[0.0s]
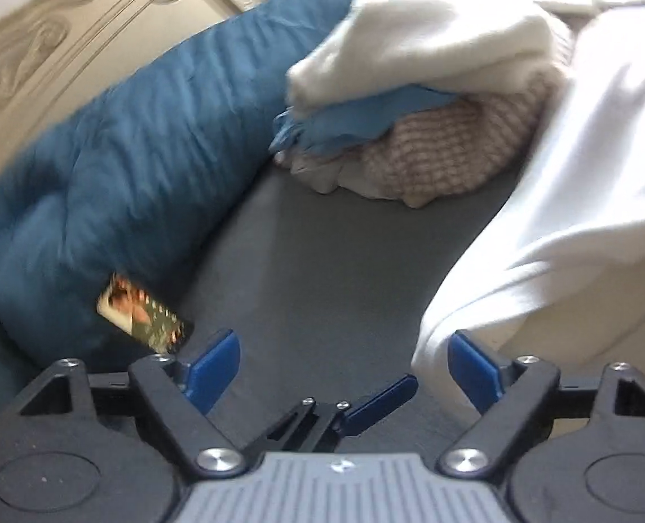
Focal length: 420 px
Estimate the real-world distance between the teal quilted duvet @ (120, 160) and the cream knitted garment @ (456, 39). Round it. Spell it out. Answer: sixty-four centimetres
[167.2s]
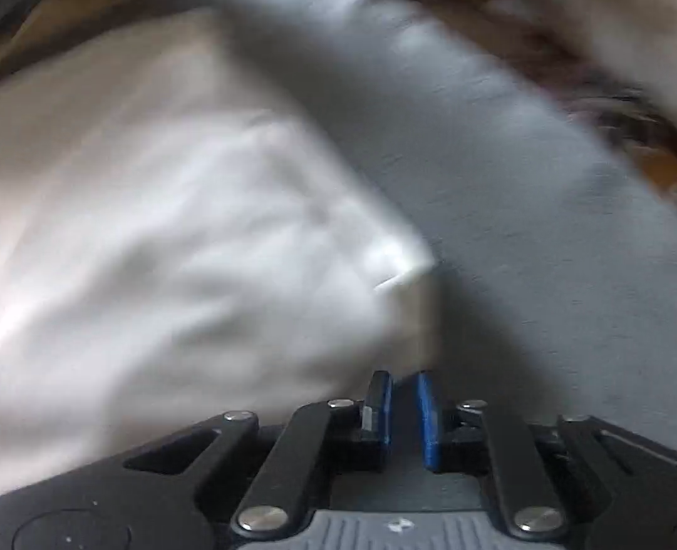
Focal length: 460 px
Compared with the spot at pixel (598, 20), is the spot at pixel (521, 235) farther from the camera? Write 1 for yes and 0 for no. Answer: 0
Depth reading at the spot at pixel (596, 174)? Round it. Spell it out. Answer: twenty-nine centimetres
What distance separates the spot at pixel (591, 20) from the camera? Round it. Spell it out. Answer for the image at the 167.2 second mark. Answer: one hundred four centimetres
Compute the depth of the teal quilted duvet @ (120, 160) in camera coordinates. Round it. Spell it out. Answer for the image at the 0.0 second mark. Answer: seventy-three centimetres
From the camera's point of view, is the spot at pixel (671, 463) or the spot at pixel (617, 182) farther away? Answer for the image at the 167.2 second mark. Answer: the spot at pixel (617, 182)
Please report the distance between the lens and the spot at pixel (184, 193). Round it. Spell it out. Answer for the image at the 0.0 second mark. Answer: seventy-one centimetres
